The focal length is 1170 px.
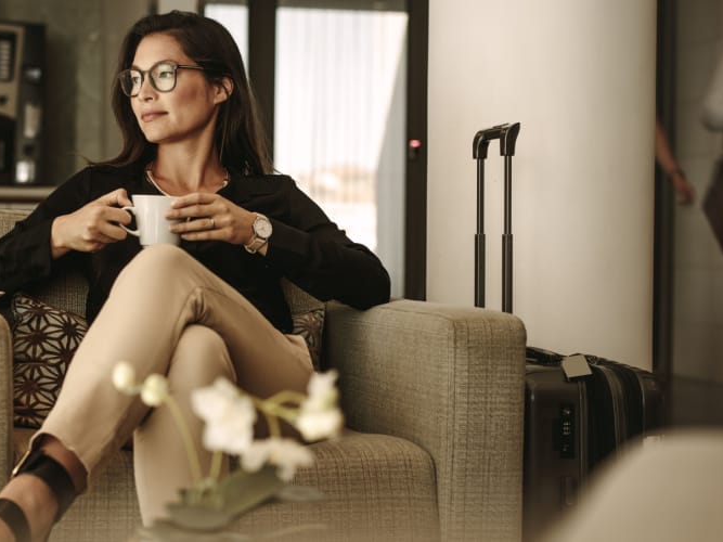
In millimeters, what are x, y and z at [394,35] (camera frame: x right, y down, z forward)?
(140, -1016, 5040)

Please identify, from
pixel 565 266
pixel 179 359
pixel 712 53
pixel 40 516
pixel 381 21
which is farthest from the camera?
pixel 381 21

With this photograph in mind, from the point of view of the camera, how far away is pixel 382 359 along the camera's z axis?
1943mm

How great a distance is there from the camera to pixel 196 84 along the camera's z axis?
225 cm

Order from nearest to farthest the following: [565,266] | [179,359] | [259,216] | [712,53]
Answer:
[179,359] < [259,216] < [565,266] < [712,53]

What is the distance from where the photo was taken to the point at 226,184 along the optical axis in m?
2.30

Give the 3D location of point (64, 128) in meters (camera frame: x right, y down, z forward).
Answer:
(-1.47, -0.71, 5.75)

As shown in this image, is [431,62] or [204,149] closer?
[204,149]

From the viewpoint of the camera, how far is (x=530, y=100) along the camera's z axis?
336cm

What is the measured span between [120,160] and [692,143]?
273 centimetres

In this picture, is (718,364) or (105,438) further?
(718,364)

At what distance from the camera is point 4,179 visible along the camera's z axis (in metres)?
5.25

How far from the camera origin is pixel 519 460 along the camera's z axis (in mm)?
1780

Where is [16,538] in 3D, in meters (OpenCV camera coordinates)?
(-0.40, 0.31, 1.34)

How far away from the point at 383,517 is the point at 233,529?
0.25 metres

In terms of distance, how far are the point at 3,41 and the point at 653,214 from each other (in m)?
3.24

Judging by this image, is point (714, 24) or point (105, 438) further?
point (714, 24)

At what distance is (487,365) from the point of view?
1.74 metres

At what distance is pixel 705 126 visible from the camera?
4.10 meters

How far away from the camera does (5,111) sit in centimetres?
531

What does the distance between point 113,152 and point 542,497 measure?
13.2ft

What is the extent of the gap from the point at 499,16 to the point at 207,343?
209 centimetres

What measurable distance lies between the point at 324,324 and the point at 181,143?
0.46 meters
